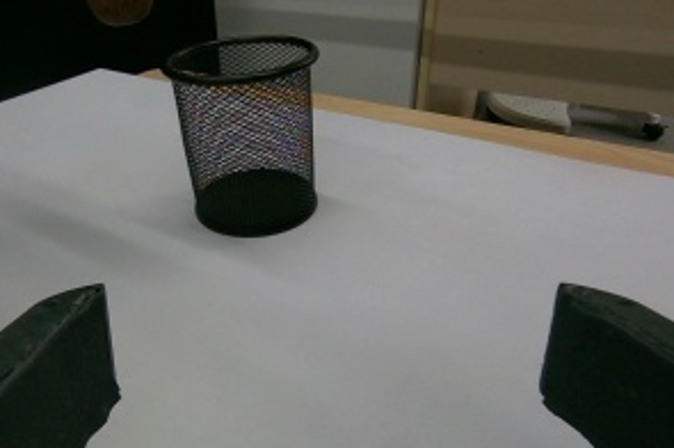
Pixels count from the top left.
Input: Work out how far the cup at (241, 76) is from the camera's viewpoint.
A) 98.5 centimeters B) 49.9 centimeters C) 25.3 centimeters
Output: C
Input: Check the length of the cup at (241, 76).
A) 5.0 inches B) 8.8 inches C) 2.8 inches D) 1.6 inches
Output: A
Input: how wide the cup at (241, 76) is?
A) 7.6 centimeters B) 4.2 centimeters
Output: A
